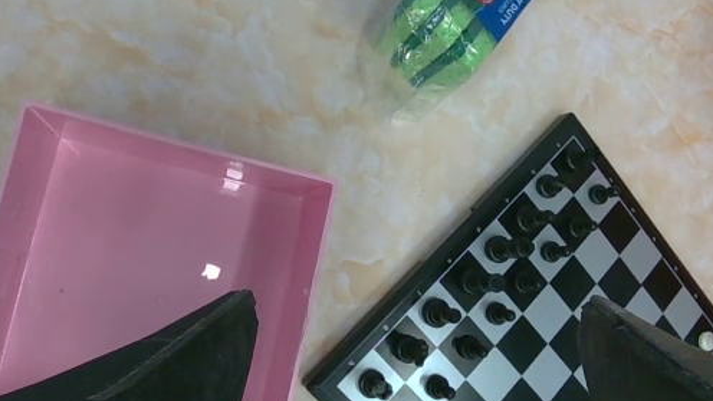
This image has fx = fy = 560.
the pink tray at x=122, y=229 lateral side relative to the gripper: Left.
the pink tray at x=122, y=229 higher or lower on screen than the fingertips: Higher.
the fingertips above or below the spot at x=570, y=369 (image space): Above.
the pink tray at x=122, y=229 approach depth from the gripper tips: 0.127 m.
